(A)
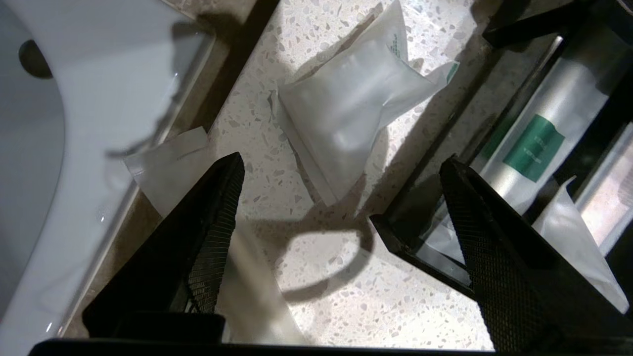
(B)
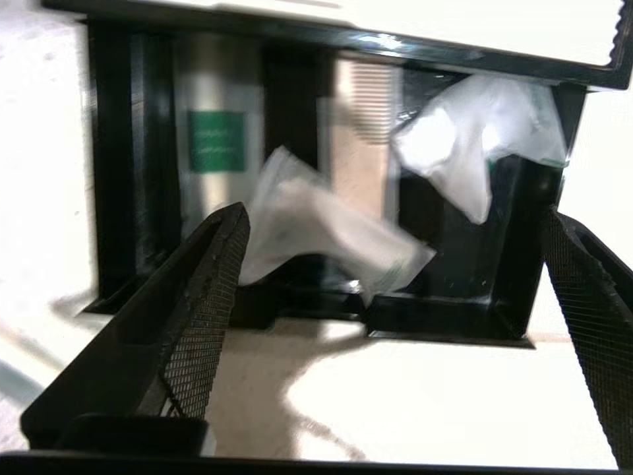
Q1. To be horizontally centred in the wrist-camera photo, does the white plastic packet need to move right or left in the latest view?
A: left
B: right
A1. A

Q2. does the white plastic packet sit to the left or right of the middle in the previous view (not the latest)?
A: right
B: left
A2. B

